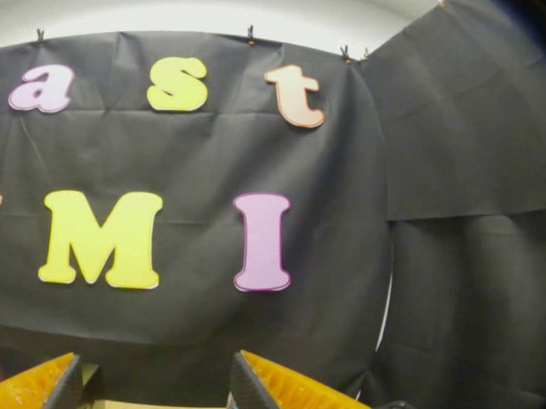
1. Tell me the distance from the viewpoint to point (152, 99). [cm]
82.7 cm
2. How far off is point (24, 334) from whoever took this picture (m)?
0.540 m
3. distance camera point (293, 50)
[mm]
1018 mm
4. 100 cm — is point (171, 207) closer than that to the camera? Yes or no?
yes
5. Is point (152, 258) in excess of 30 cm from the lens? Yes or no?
yes
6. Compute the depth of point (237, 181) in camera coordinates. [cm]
82.5 cm
